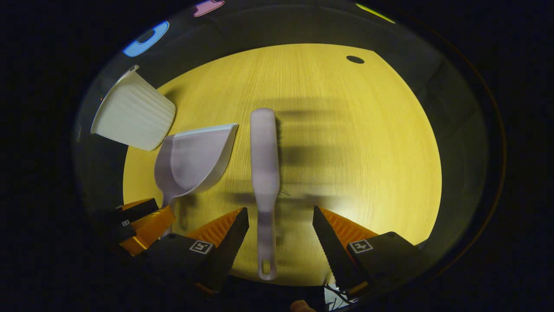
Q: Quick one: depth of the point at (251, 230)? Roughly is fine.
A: 19cm
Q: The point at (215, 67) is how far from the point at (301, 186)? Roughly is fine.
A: 41cm
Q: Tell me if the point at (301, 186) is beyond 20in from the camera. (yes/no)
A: No
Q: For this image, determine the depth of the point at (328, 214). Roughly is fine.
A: 12cm
